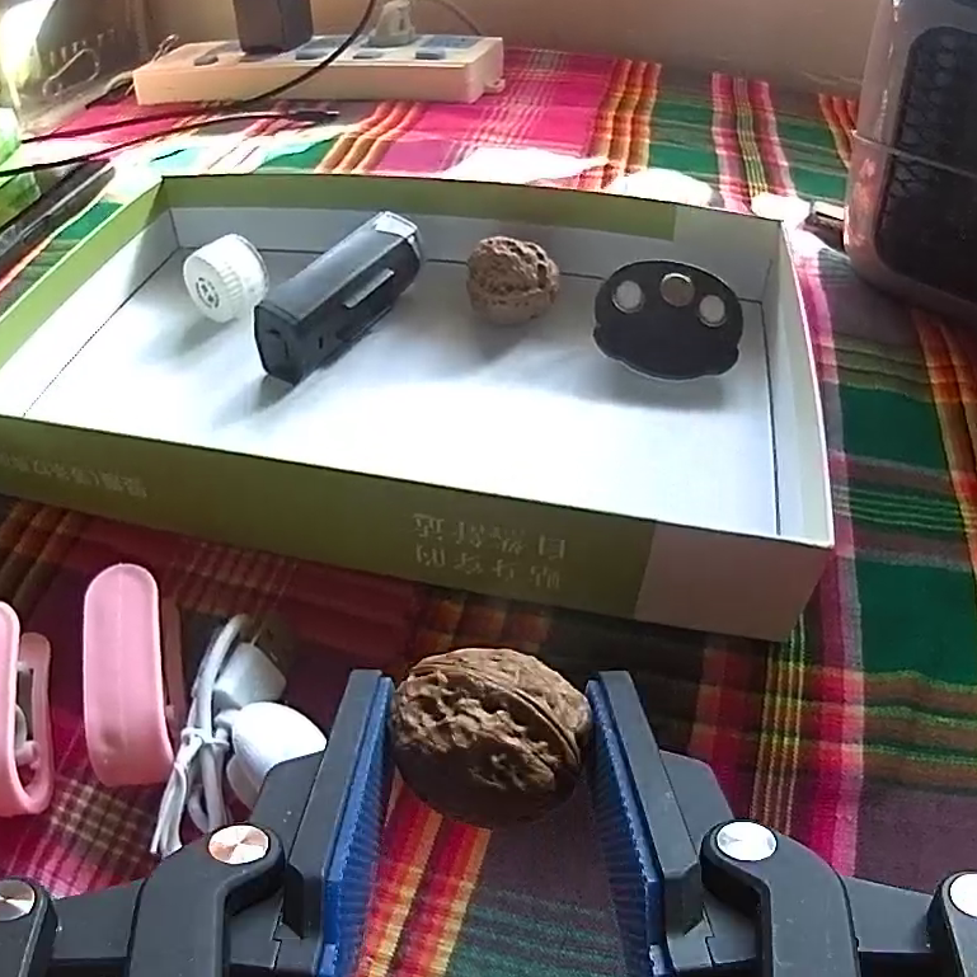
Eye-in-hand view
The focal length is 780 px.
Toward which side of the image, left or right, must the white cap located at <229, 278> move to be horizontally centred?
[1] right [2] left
[1]
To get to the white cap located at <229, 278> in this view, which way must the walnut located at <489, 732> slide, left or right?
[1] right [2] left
[2]
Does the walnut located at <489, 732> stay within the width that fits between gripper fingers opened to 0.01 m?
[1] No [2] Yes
[1]
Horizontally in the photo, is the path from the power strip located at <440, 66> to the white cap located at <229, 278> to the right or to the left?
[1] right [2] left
[2]
